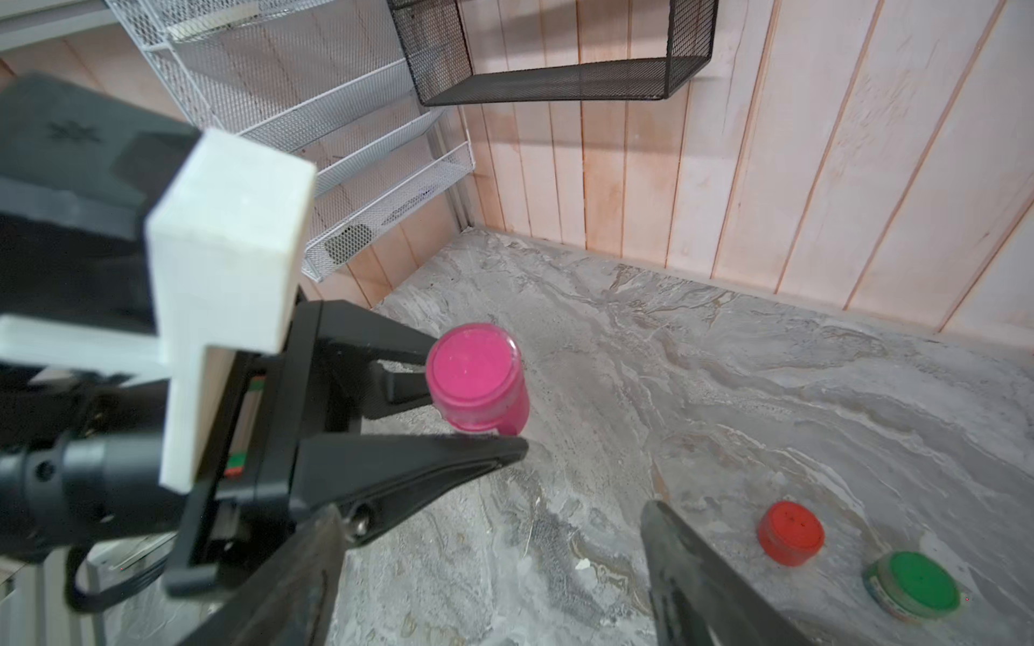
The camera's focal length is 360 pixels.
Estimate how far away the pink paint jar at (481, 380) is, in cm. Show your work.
Actual span ~ 3.1 cm
Opposite edges: (429, 391), (522, 373)
Span in the image = sqrt((522 - 429)**2 + (391 - 373)**2) = 95 px
Distance = focal length * actual span / span in the image = 360 * 3.1 / 95 = 11.7 cm
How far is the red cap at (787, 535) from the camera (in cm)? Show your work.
Actual span ~ 4.4 cm
Opposite edges: (768, 555), (811, 512)
Span in the image = sqrt((811 - 768)**2 + (555 - 512)**2) = 61 px
Distance = focal length * actual span / span in the image = 360 * 4.4 / 61 = 26.0 cm
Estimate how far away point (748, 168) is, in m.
0.433
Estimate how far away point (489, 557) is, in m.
0.332
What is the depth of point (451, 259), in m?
0.715
